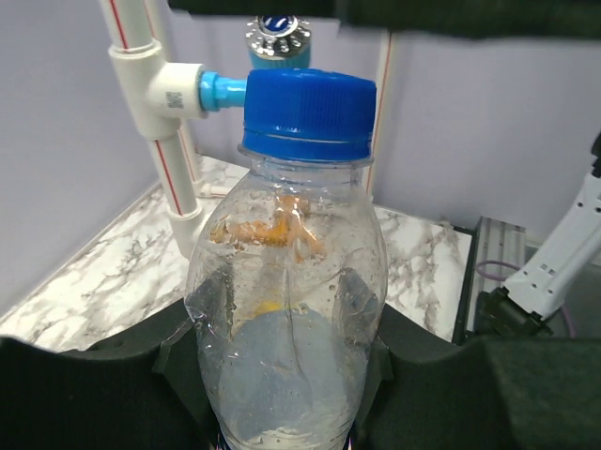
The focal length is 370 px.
The blue cap located at 305,114 measures 2 cm across.
The estimate for the length of the blue cap located at 305,114 is 3 cm.
By my estimate, the blue cap located at 305,114 is 7 cm from the camera.
